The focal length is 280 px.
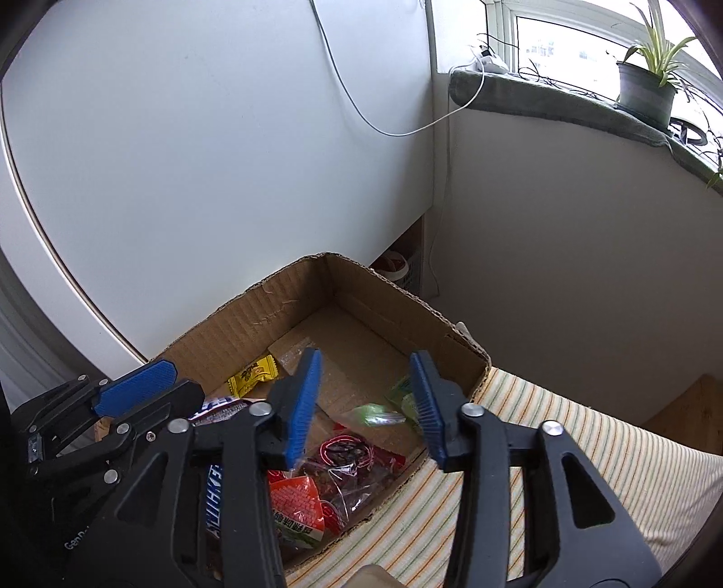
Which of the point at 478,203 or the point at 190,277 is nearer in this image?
the point at 190,277

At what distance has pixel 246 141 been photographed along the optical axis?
9.00 inches

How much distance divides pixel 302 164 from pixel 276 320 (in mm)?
183

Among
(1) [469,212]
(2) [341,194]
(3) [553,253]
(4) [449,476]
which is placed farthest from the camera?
(1) [469,212]

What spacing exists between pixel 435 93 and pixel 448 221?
0.30 m

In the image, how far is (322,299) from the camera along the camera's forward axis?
0.835ft

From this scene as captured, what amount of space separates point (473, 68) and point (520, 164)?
311 millimetres

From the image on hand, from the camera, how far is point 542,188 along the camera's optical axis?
1.402 ft

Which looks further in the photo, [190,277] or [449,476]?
[190,277]

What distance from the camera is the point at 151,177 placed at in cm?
16.9

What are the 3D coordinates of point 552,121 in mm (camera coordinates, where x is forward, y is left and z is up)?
(338, -329, 286)

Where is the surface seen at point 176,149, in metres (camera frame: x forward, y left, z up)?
(0.177, 0.158, 0.116)

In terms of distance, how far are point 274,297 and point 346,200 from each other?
0.706 feet

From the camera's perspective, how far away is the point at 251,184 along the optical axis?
0.838 feet

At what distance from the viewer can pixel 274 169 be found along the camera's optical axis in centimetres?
27.1

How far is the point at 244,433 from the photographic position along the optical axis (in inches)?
2.52

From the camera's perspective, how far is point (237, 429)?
66mm

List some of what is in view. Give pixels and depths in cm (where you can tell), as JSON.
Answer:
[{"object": "striped cloth", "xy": [607, 454]}, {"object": "red packet", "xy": [298, 502], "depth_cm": 9.9}, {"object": "white cabinet", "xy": [181, 158], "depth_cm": 18.4}, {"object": "blurred green candy", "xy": [377, 414], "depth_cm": 18.5}, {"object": "yellow packet", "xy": [253, 373], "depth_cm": 20.6}]
